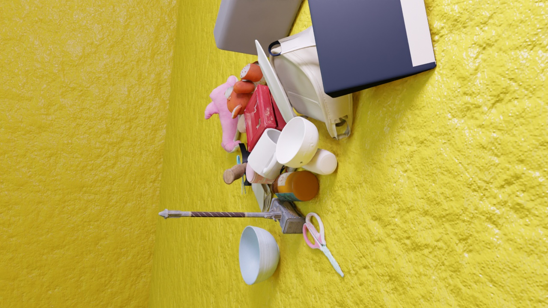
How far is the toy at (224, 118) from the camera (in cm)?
133.4
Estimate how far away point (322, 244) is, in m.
0.807
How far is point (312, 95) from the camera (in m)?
0.761
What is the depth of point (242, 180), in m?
1.228
